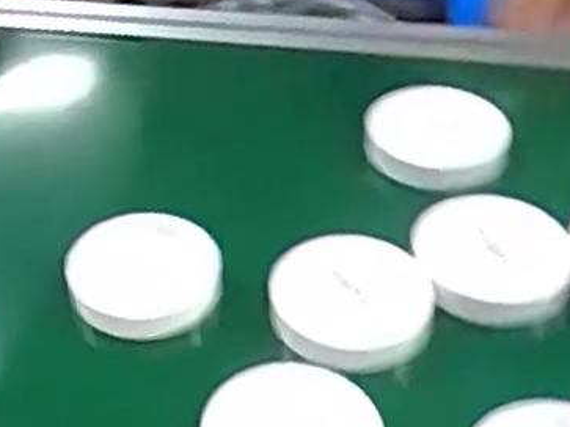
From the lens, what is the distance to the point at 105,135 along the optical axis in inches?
31.48

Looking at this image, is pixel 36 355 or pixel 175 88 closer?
pixel 175 88

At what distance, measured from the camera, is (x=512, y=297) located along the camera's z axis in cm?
55.6

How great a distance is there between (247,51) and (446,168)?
0.678 ft

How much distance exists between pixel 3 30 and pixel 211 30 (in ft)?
0.52

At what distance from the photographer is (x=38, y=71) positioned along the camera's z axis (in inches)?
31.73

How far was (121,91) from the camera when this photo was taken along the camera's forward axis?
0.79m

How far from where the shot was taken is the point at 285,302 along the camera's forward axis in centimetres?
54.5

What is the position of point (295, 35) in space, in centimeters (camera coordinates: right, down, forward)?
(0.7, -12.8, 77.7)

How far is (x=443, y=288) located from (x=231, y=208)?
0.28 meters

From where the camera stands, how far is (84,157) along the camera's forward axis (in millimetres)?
812

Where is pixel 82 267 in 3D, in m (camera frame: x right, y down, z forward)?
(-0.106, 0.028, 0.553)

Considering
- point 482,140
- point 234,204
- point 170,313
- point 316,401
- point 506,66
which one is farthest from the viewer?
point 234,204

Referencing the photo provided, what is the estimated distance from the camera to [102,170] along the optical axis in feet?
2.64

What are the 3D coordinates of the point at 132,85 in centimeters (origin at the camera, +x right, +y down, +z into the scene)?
(-11.3, -9.5, 78.6)

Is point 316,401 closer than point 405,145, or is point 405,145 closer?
point 316,401

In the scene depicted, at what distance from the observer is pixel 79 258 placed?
55.7 centimetres

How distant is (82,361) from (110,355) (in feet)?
0.08

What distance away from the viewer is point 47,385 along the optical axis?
2.916 ft

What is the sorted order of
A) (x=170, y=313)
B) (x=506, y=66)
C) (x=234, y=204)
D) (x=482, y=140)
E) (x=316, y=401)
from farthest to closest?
1. (x=234, y=204)
2. (x=506, y=66)
3. (x=482, y=140)
4. (x=170, y=313)
5. (x=316, y=401)

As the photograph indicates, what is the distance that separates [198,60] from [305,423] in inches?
14.59

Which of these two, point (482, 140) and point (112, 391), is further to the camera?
point (112, 391)

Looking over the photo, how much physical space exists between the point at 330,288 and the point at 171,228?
0.10 m
